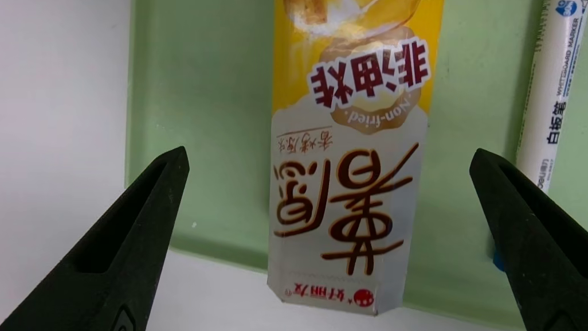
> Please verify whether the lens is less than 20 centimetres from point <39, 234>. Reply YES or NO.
NO
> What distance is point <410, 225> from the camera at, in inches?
~5.7 inches
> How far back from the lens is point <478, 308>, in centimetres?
~20.1 centimetres
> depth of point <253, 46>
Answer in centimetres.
~19.5 centimetres
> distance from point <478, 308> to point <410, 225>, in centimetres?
~9.6 centimetres
